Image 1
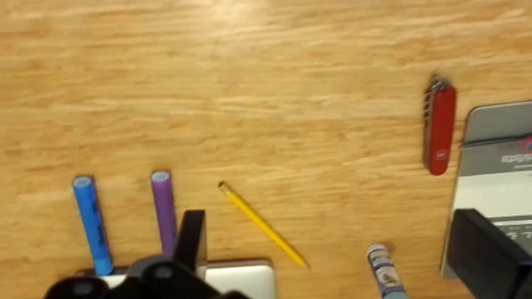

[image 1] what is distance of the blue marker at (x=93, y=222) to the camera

426 mm

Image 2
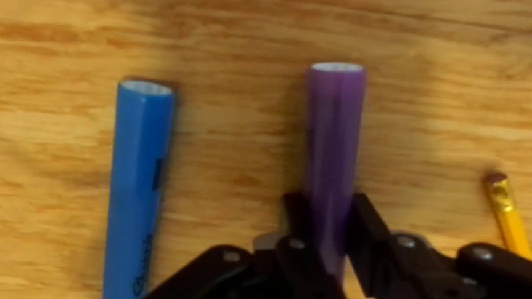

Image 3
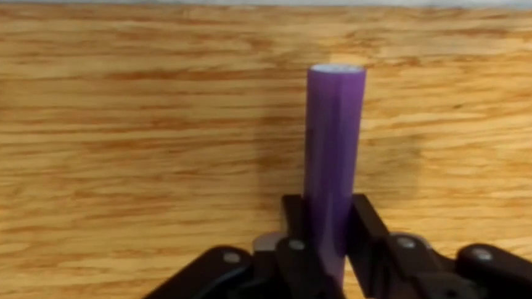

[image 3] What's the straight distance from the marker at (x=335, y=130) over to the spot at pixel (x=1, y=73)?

110 mm

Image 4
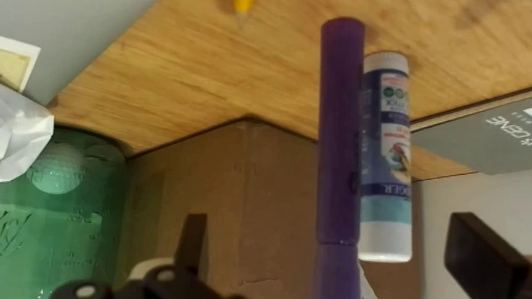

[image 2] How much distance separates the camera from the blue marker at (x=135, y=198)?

150 mm

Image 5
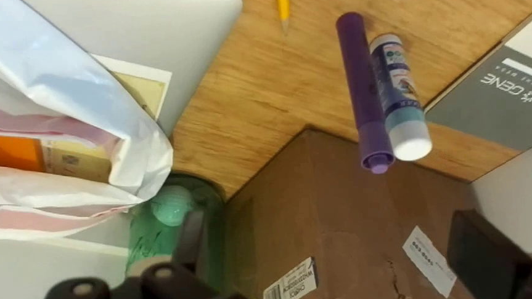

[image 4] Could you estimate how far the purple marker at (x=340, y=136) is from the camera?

173 mm

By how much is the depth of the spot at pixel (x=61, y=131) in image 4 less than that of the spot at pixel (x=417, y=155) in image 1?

95 mm

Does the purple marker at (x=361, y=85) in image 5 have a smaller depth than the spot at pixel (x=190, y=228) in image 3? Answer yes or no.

no

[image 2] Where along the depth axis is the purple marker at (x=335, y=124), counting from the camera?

146 mm

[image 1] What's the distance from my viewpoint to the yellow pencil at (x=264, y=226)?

453 mm

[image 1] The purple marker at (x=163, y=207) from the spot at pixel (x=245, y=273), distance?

119 mm

